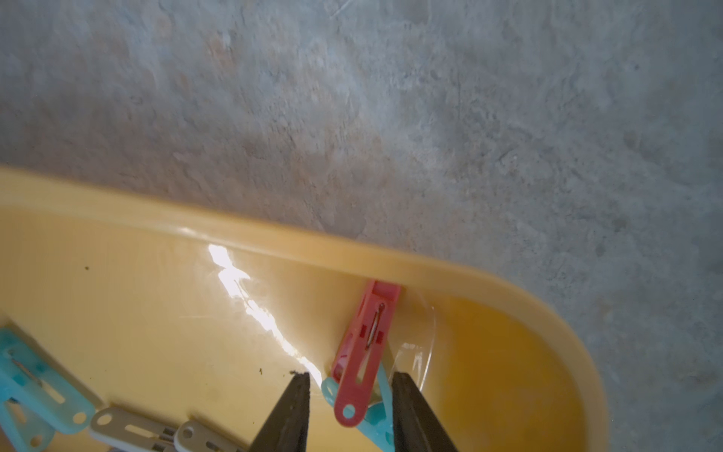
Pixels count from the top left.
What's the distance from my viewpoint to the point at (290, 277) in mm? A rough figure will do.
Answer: ~114 millimeters
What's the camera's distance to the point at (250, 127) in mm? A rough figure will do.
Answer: ~108 millimeters
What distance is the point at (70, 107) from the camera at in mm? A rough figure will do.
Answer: ~104 millimeters
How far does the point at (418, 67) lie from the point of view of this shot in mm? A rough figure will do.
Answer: ~106 millimeters
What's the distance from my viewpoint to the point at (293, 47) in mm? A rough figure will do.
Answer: ~103 millimeters
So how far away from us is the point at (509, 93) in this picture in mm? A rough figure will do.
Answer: ~109 millimeters
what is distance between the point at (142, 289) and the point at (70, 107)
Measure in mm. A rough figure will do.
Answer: ~75 millimeters
